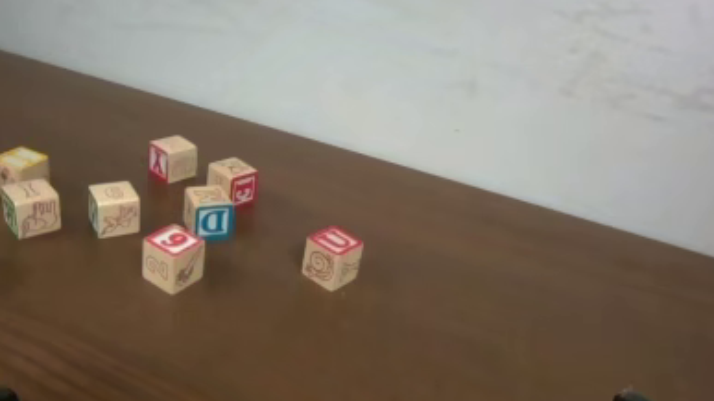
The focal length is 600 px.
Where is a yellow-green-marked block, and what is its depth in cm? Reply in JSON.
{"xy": [113, 207], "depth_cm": 43.2}
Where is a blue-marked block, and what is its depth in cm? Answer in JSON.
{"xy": [209, 213], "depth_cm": 44.9}
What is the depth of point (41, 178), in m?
0.470
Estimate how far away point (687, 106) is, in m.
0.534
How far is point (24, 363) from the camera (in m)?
0.324
